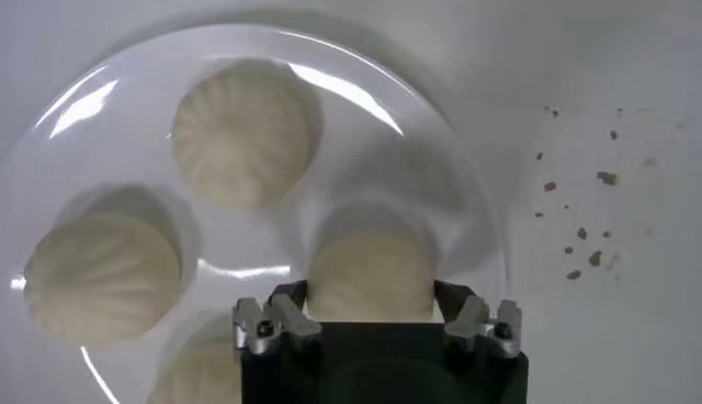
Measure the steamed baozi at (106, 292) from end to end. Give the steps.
Physical size ≈ 7.4 cm
Edge pixels: (81, 219), (122, 339)
Size in pixels = √((122 - 81)² + (339 - 219)²) = 127 px
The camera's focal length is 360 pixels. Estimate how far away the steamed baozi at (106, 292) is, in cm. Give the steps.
Distance = focal length × physical size / size in pixels = 360 × 7.4 / 127 = 21.0 cm
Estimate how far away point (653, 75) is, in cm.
24.0
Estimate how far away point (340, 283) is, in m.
0.220
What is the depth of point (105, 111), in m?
0.214
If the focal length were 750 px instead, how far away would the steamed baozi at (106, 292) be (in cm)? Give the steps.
Distance = focal length × physical size / size in pixels = 750 × 7.4 / 127 = 43.7 cm
